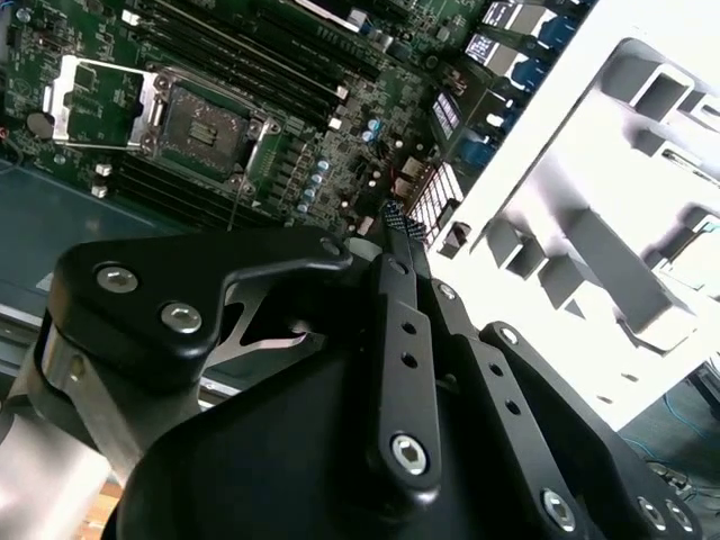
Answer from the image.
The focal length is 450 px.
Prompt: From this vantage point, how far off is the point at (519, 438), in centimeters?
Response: 7.5 cm

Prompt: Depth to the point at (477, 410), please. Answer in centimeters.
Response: 8.4 cm

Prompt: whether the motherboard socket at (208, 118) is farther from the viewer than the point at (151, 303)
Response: yes

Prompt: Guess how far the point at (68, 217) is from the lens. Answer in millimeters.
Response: 336 mm

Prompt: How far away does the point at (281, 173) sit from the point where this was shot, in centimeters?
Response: 34.8 cm

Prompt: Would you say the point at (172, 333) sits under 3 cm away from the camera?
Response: no

